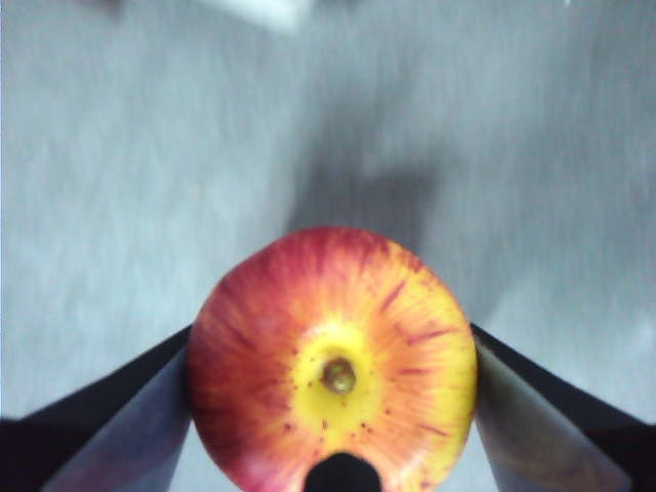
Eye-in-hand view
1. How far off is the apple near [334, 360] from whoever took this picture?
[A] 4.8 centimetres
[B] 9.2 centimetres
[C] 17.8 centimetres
B
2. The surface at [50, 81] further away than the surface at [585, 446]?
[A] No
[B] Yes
B
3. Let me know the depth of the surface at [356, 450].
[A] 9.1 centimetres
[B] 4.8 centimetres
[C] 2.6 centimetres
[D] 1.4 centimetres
A
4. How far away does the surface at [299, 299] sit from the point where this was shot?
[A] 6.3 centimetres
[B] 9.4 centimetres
B
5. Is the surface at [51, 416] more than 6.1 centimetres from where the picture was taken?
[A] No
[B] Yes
B
